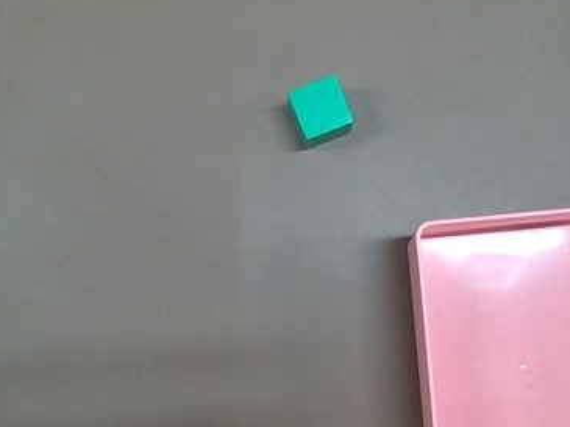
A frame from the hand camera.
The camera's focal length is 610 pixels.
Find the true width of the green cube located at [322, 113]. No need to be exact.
roughly 5 centimetres
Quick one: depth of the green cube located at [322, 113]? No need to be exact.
roughly 58 centimetres
